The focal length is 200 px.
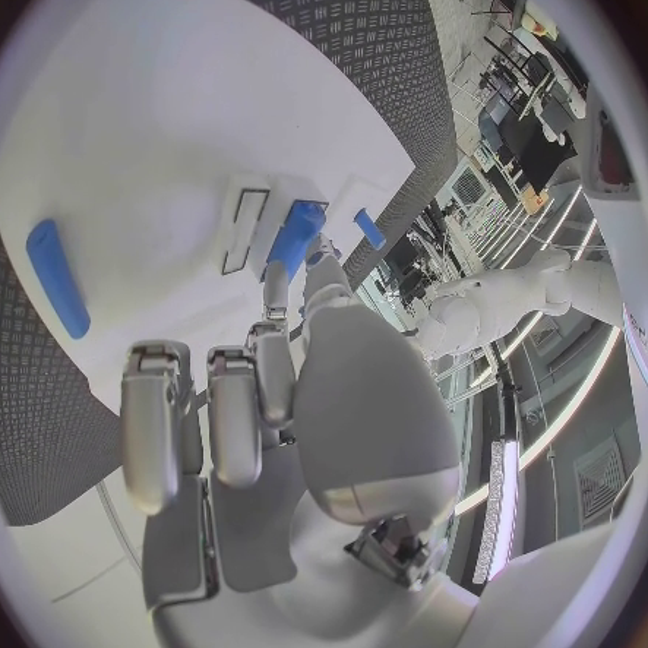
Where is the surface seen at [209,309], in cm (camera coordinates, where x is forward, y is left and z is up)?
(16.2, 10.5, 1.1)

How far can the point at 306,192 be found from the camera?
12.3 cm

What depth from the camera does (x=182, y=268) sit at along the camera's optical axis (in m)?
0.104

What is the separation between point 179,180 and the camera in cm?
6.6

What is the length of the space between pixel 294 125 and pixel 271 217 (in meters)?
0.049

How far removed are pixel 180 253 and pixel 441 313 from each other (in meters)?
0.353

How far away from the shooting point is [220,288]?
0.153 metres

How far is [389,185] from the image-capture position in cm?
24.0

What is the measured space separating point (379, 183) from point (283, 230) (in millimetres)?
158

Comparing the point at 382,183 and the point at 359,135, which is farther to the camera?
the point at 382,183

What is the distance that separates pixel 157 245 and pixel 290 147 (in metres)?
0.089

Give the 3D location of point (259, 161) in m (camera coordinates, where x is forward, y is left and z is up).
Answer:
(0.093, 0.035, 0.074)

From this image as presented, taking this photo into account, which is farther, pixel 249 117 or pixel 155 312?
pixel 155 312

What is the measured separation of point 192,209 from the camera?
8.3 centimetres

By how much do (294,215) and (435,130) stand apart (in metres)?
0.257

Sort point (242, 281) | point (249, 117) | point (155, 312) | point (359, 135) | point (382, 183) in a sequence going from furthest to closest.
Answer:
point (382, 183)
point (242, 281)
point (359, 135)
point (155, 312)
point (249, 117)

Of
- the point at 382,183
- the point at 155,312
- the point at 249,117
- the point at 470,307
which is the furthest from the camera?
the point at 470,307

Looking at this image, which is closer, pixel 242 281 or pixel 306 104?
pixel 306 104

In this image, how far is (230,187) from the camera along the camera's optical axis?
0.295 feet

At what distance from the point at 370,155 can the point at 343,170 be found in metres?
0.038

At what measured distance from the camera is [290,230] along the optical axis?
0.412 ft

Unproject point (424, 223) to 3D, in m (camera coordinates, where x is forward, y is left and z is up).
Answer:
(0.684, -0.401, 0.316)

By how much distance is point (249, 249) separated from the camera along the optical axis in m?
0.129
